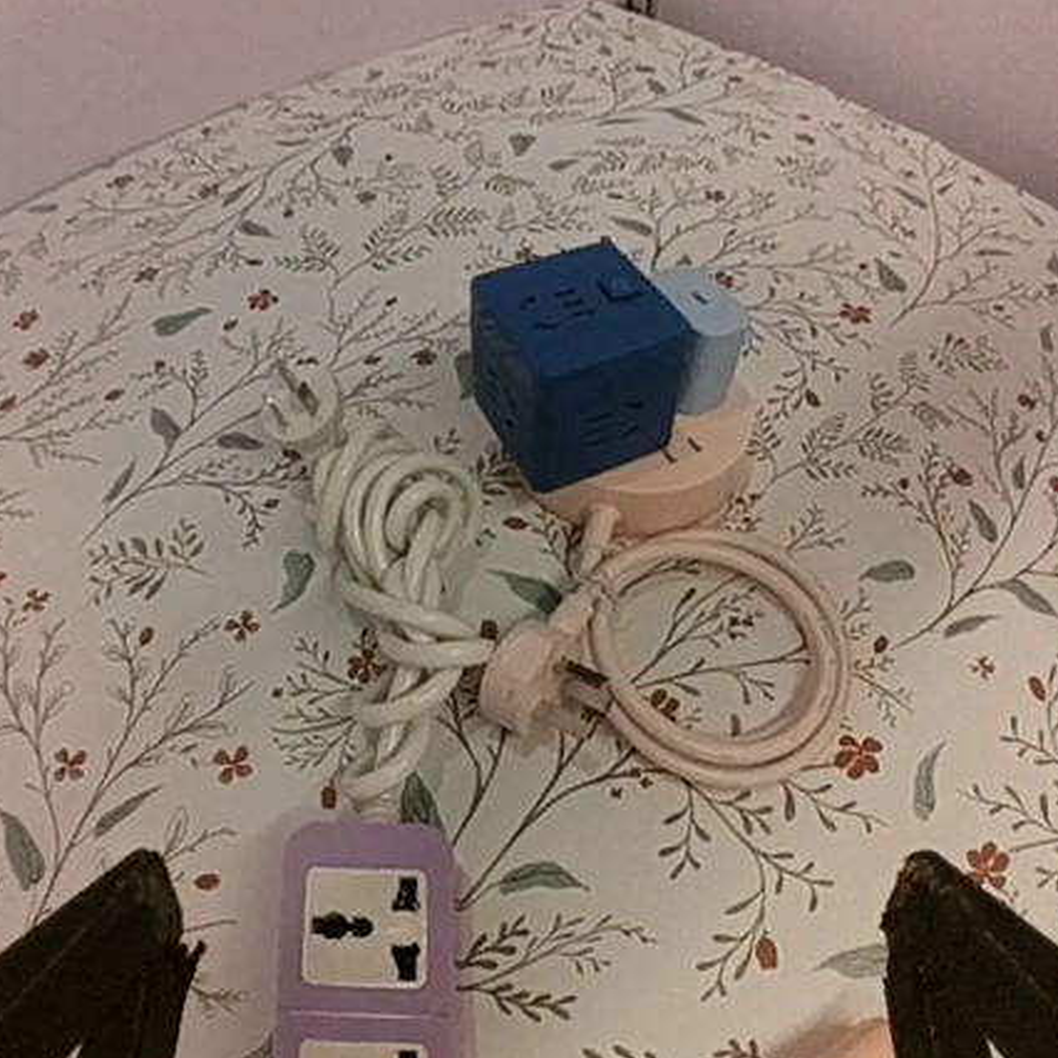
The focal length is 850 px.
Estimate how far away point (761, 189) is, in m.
0.508
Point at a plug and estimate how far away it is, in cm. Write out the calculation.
Pixel: (530, 689)
Edges: (524, 732), (571, 639)
Span in the image = √((571 - 524)² + (732 - 639)²) = 104 px
Real span ≈ 3.3 cm
Depth = focal length × real span / span in the image = 850 × 3.3 / 104 = 27.0 cm
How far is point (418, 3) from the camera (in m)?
0.626
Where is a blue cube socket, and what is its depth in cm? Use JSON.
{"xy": [579, 343], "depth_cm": 27.1}
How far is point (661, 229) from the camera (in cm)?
47.0
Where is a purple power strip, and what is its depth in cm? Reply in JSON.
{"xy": [371, 1014], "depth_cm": 19.0}
